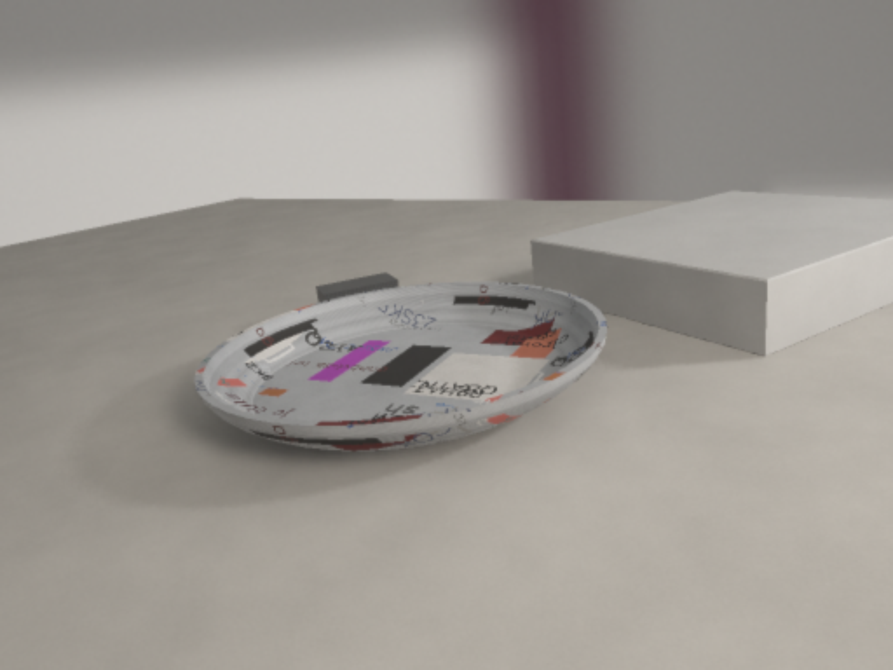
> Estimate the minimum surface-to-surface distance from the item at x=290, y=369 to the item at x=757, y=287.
0.032 m.
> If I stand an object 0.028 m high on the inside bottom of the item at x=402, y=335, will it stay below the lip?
No.
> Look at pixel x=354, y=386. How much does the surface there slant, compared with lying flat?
0°.
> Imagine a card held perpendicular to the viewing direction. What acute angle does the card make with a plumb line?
18°.
